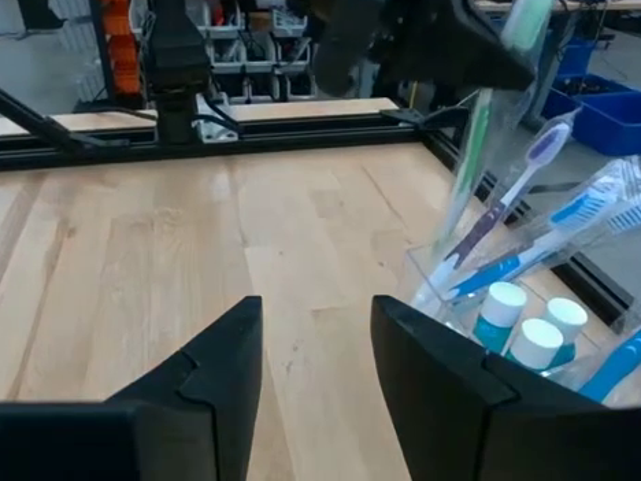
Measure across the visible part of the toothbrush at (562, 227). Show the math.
Actual size ≈ 10.6 cm
Edge pixels: (475, 291), (622, 184)
Apparent size = √((622 − 475)² + (291 − 184)²) = 182 px
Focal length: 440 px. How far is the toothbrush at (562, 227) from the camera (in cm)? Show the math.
Distance from the camera = focal length × actual size / apparent size = 440 × 10.6 / 182 = 25.6 cm
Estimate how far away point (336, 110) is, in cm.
75.6
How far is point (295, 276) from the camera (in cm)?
43.3
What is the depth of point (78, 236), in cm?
47.6
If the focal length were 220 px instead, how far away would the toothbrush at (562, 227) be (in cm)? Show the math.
Distance from the camera = focal length × actual size / apparent size = 220 × 10.6 / 182 = 12.8 cm
